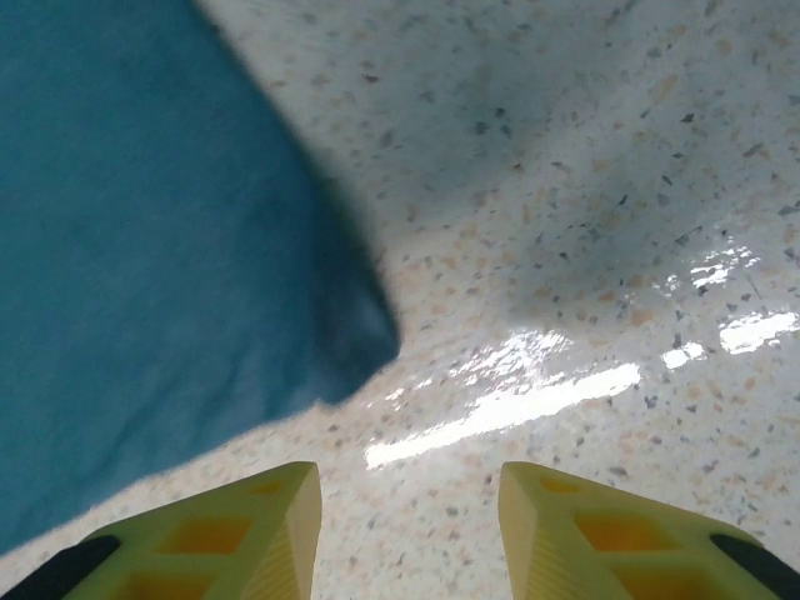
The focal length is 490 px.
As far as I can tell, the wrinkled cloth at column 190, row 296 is 0.137 m from the camera.
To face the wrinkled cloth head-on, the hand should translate 0.061 m to the left and 0.014 m up.
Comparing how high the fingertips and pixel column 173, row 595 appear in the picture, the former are higher.
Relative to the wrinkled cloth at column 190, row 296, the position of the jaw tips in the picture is lower.
